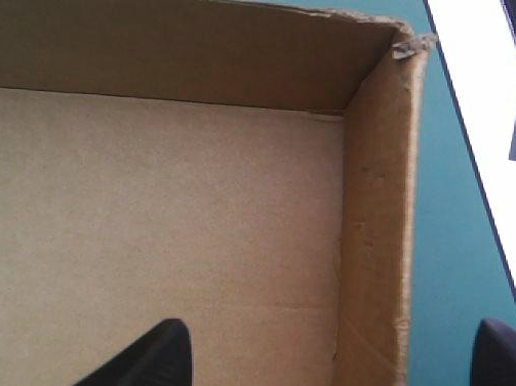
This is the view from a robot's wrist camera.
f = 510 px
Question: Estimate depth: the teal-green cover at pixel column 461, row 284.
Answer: 248 mm.

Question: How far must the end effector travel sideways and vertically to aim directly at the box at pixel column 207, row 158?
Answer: 57 mm left; 17 mm up.

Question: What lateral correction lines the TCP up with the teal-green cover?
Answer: 65 mm right.

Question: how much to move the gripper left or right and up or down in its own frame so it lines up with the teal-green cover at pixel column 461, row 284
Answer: 65 mm right; 43 mm down.

